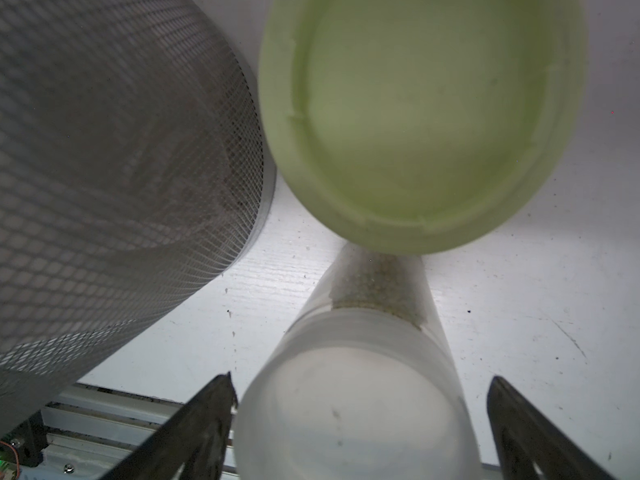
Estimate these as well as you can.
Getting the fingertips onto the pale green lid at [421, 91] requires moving 2 cm to the right, 9 cm up and 2 cm forward.
